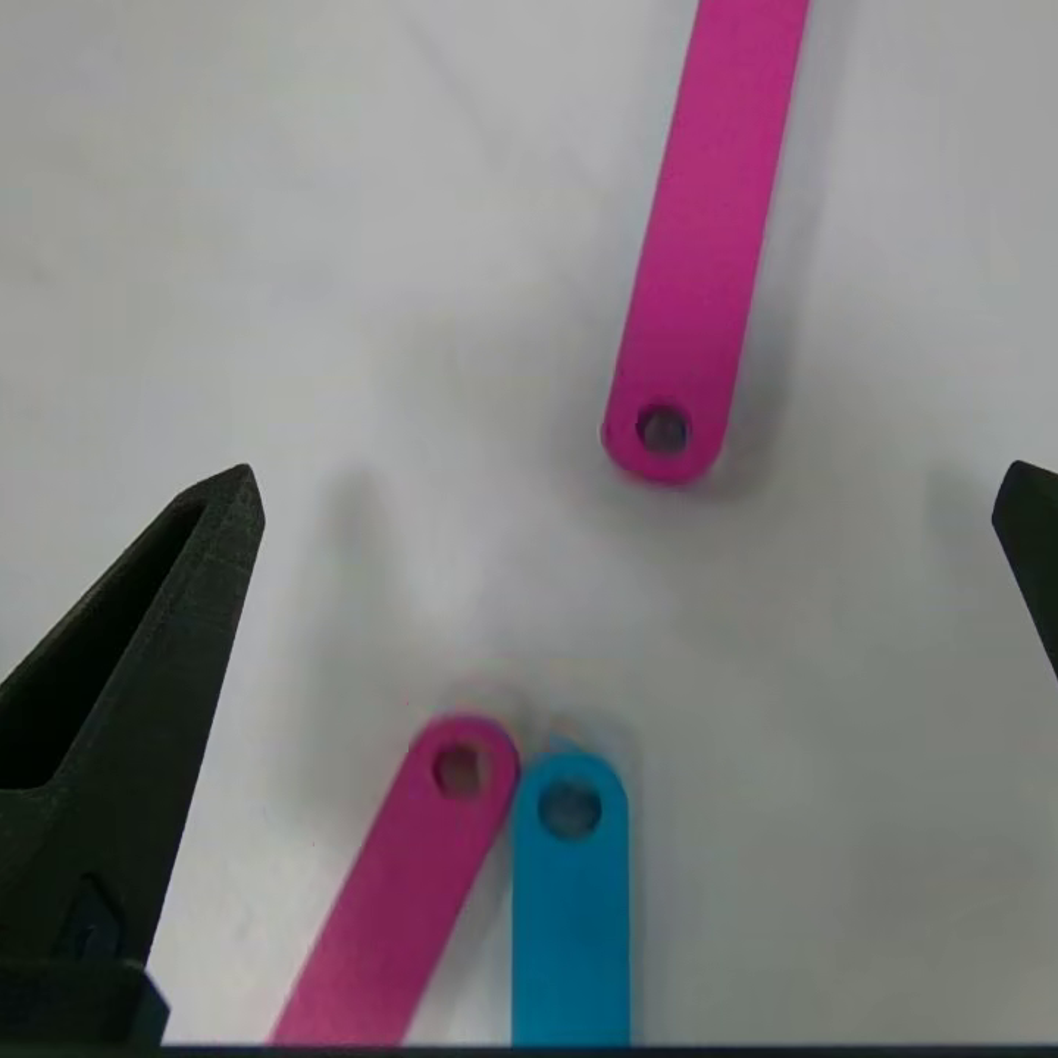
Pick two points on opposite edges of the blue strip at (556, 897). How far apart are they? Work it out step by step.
Actual size ~ 1.8 cm
Opposite edges: (513, 897), (629, 897)
Size in pixels = 629 - 513 = 116 px
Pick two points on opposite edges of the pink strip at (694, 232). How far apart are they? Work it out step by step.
Actual size ~ 1.9 cm
Opposite edges: (650, 223), (760, 247)
Size in pixels = sqrt((760 - 650)**2 + (247 - 223)**2) = 113 px
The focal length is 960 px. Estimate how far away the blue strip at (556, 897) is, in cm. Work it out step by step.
Distance = focal length * actual size / size in pixels = 960 * 1.8 / 116 = 14.9 cm
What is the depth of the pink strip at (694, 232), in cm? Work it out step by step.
Distance = focal length * actual size / size in pixels = 960 * 1.9 / 113 = 16.1 cm
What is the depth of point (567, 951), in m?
0.144
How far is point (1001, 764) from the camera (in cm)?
15.7
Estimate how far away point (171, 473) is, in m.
0.165
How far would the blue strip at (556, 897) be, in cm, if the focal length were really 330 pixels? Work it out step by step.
Distance = focal length * actual size / size in pixels = 330 * 1.8 / 116 = 5.1 cm
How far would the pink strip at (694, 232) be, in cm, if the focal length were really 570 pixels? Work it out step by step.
Distance = focal length * actual size / size in pixels = 570 * 1.9 / 113 = 9.6 cm
